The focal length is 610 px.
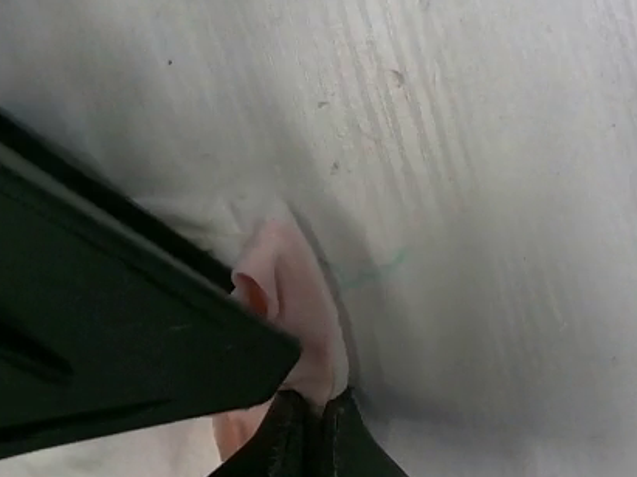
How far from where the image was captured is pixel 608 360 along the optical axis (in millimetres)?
124

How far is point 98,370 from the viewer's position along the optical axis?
0.098 m

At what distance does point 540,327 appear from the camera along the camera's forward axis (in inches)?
5.02

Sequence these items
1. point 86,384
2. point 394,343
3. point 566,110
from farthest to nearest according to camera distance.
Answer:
point 394,343 > point 566,110 > point 86,384

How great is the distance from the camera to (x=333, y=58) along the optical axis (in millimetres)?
133

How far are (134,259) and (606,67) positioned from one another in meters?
0.093

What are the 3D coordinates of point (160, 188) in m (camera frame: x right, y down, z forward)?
(-0.039, -0.012, 0.154)

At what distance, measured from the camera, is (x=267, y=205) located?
145 millimetres

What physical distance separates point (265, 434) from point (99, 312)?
0.115 ft

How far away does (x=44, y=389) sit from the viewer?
96mm

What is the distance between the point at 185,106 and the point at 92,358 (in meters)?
0.071

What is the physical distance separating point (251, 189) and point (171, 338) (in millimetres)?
54

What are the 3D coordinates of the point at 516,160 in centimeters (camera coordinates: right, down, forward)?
(4.1, -1.6, 12.4)

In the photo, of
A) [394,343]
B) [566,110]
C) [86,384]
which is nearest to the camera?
[86,384]

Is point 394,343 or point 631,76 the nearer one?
point 631,76

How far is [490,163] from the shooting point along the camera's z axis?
4.94 inches

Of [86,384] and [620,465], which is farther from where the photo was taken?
[620,465]

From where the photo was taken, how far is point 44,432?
100mm

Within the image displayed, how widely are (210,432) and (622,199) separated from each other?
0.117 m

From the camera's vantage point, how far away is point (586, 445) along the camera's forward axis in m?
0.128

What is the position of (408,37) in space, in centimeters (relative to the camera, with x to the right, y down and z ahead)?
(1.9, -4.1, 12.7)

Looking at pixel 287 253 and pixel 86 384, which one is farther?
pixel 287 253

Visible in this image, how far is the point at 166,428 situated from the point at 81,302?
0.084 m
